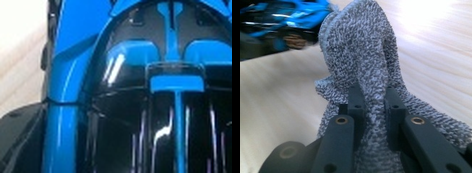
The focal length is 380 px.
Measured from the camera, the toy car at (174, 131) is 77 mm away.
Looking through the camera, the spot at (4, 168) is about 68 mm away.
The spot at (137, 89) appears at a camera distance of 83 mm.
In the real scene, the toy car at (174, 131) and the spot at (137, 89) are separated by 13 mm, point to point.
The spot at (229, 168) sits 76 mm from the camera.
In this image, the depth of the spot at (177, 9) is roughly 93 mm.
